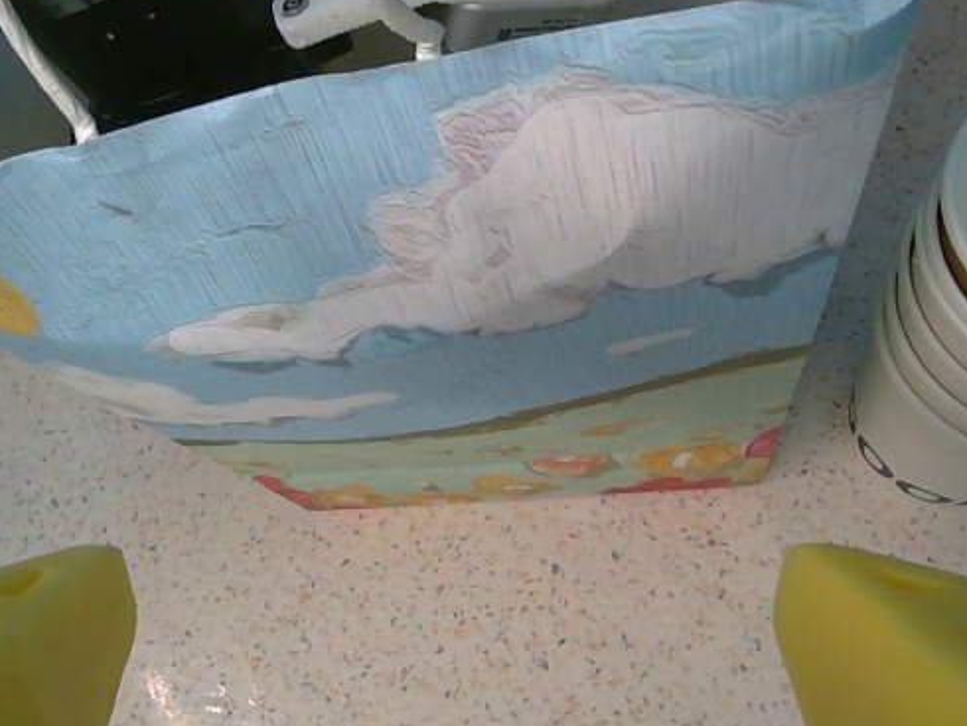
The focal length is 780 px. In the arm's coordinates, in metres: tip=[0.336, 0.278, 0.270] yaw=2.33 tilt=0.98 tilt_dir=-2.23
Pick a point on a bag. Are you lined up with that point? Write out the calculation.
Bag: pixel (527, 267)
Going straight down, the gripper lands at: (587, 679)
Gap right in the image ≈ 0.008 m, ignoring height (the point only appears left of the landing spot because of the viewpoint)
Gap up in the image ≈ 0.065 m
Image right, in the arm's axes = (cos(yaw), sin(yaw)) = (cos(2.33), sin(2.33)) = (-0.688, 0.725)
Image up, in the arm's axes = (-sin(yaw), cos(yaw)) = (-0.725, -0.688)
Move = gap right × image right + gap up × image up = 0.008 × (-0.688, 0.725) + 0.065 × (-0.725, -0.688) = (-0.053, -0.039) m
Target = tip + move = (0.336, 0.278) + (-0.053, -0.039) = (0.283, 0.239) m
Length of the move = √((-0.053)² + (-0.039)²) = 0.066 m
Lined up (within 0.02 m)? 0.066 ≥ 0.02, so no
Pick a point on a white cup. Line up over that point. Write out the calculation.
White cup: pixel (936, 464)
Going straight down, the gripper lands at: (587, 679)
Gap right in the image ≈ 0.124 m
Gap up in the image ≈ 0.058 m
Image right, in the arm's axes = (cos(yaw), sin(yaw)) = (cos(2.33), sin(2.33)) = (-0.688, 0.725)
Image up, in the arm's axes = (-sin(yaw), cos(yaw)) = (-0.725, -0.688)
Move = gap right × image right + gap up × image up = 0.124 × (-0.688, 0.725) + 0.058 × (-0.725, -0.688) = (-0.127, 0.050) m
Target = tip + move = (0.336, 0.278) + (-0.127, 0.050) = (0.209, 0.328) m
Length of the move = √((-0.127)² + 0.050²) = 0.136 m
Already lined up (within 0.02 m)? 0.136 ≥ 0.02, so no
